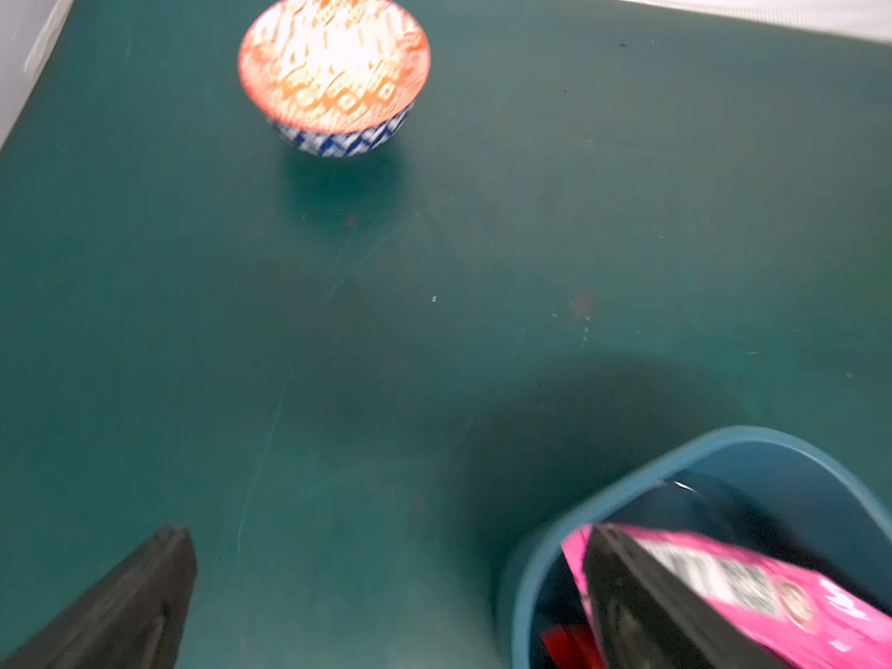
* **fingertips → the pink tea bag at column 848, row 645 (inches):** 7.2
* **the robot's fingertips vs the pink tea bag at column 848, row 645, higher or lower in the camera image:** higher
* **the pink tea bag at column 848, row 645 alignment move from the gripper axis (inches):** right 6.4; down 3.0
